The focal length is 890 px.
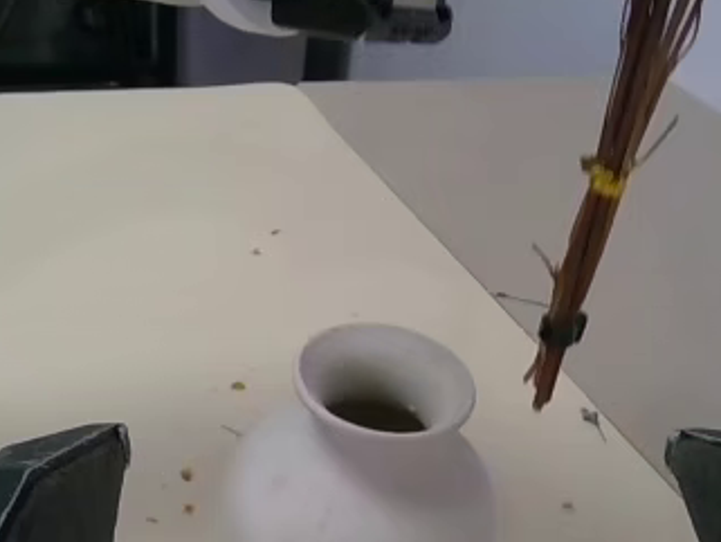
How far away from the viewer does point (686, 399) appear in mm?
472

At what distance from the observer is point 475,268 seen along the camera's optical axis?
1.838 ft

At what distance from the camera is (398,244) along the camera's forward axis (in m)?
0.572

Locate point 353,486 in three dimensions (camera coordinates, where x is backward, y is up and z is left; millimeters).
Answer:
(-216, -53, 2)

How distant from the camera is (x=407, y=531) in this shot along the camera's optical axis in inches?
8.61

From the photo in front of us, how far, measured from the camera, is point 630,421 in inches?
17.61

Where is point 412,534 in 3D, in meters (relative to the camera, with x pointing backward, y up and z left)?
(-0.219, -0.066, -0.013)

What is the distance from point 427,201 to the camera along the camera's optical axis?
631 millimetres

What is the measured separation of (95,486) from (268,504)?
143mm

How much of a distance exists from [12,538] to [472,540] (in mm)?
187

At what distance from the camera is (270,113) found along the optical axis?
71.9 centimetres

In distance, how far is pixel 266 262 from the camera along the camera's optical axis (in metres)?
0.528

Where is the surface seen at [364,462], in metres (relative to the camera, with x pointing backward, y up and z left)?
(-0.216, -0.047, -0.001)

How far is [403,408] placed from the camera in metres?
0.240
